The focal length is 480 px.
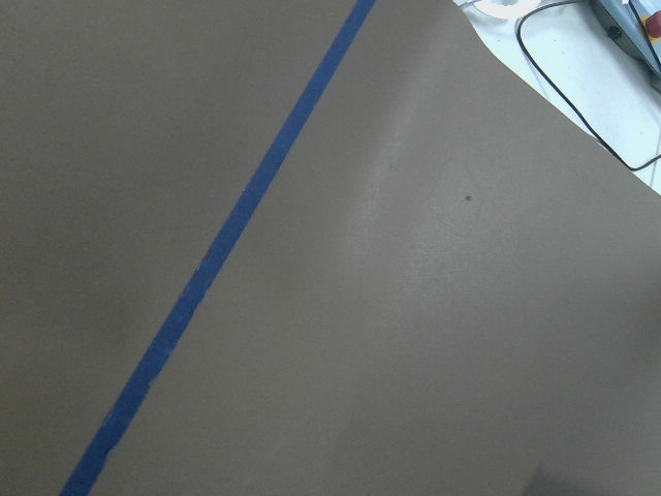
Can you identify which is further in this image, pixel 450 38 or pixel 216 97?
pixel 450 38

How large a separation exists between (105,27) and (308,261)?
156 millimetres

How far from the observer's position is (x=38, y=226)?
21.0 centimetres

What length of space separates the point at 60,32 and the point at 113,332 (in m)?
0.15

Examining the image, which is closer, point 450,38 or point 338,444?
point 338,444

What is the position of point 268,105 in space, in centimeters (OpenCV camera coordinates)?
(-3.5, -8.1, 26.8)

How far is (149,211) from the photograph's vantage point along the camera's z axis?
230mm

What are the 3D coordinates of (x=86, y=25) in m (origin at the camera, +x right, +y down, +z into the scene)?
(-0.120, -0.111, 0.236)

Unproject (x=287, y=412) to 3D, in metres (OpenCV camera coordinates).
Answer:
(-0.021, 0.080, 0.238)

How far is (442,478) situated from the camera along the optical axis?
266mm

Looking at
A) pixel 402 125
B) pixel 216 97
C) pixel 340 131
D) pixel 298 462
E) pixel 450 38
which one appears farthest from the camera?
pixel 450 38

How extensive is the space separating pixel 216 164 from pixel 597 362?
0.29 metres

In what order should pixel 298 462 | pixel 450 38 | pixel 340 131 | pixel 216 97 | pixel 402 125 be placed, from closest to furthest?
pixel 298 462 < pixel 216 97 < pixel 340 131 < pixel 402 125 < pixel 450 38

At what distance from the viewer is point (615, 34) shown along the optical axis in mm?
589

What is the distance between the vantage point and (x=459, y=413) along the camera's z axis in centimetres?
27.9

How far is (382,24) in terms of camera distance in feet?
1.03

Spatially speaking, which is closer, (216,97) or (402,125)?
(216,97)

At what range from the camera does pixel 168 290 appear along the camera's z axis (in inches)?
8.93

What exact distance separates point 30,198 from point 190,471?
0.14 meters

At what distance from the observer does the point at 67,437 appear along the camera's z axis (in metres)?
0.20

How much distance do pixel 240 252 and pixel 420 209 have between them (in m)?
0.12

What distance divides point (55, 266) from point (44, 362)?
41 mm

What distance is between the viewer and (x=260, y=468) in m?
0.23
